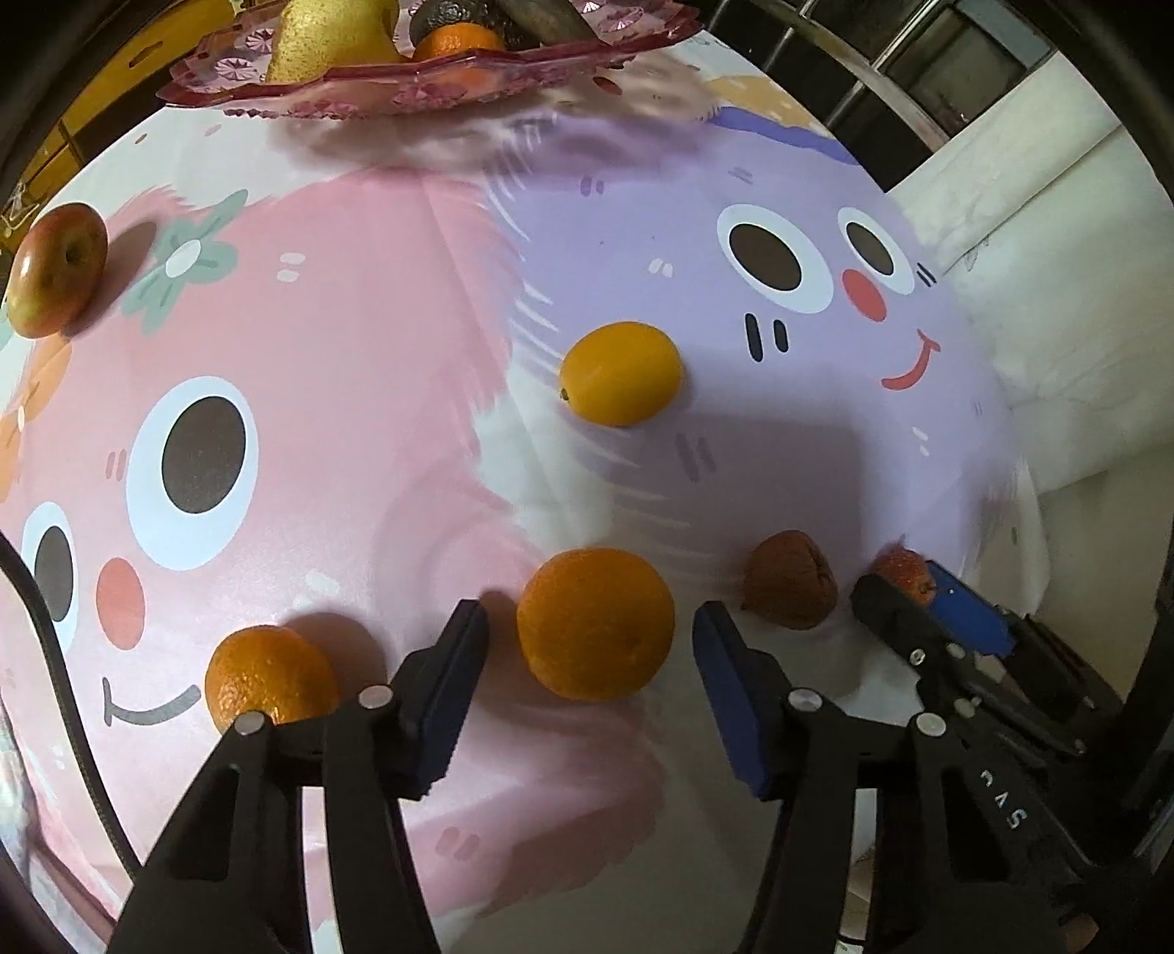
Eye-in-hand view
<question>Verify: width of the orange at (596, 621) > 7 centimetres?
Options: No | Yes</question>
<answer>No</answer>
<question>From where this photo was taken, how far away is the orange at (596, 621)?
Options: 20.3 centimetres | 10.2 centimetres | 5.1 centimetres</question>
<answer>10.2 centimetres</answer>
